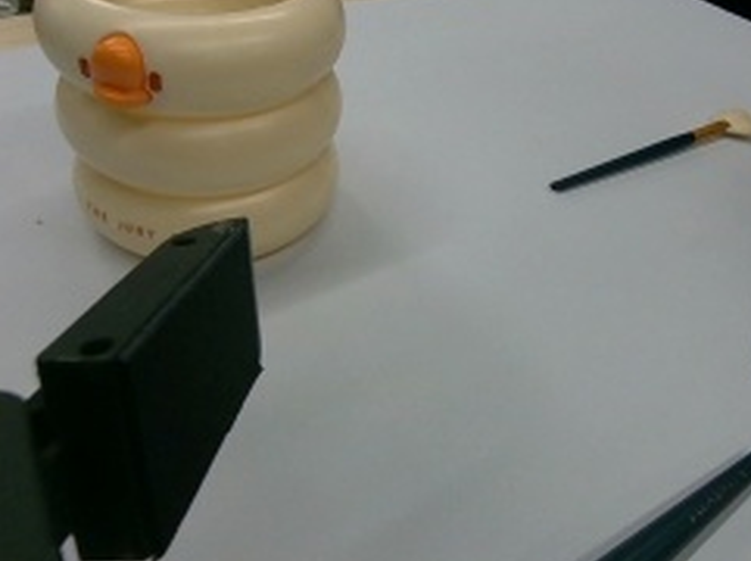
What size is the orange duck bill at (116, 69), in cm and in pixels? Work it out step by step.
Real size ≈ 2.0 cm
Edge pixels: (101, 41), (136, 103)
Size in the image = √((136 - 101)² + (103 - 41)²) = 71 px
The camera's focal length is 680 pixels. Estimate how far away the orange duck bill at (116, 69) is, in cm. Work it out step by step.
Distance = focal length × real size / size in the image = 680 × 2.0 / 71 = 19.2 cm
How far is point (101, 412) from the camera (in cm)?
6.3
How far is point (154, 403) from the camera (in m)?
0.067
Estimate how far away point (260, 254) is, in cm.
25.7
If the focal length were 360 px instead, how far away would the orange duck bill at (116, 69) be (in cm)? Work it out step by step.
Distance = focal length × real size / size in the image = 360 × 2.0 / 71 = 10.1 cm
